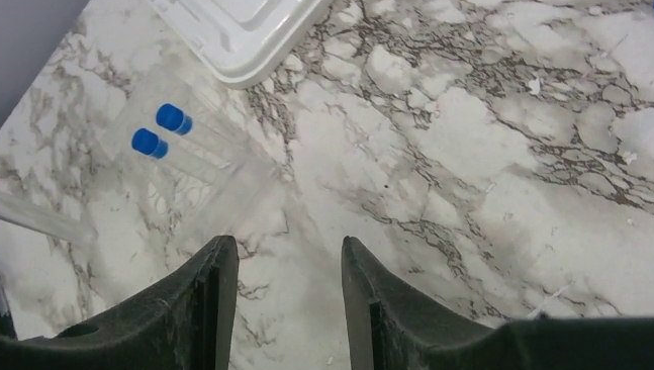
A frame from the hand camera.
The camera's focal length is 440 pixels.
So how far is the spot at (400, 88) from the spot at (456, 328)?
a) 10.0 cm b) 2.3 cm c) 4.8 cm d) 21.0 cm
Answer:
d)
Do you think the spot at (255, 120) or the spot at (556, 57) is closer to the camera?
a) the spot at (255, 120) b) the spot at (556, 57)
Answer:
b)
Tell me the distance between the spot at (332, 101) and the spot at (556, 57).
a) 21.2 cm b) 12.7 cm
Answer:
b)
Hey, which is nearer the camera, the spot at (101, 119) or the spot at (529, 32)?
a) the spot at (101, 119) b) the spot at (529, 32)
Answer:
b)
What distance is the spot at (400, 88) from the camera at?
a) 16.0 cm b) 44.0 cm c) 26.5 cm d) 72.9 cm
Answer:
c)
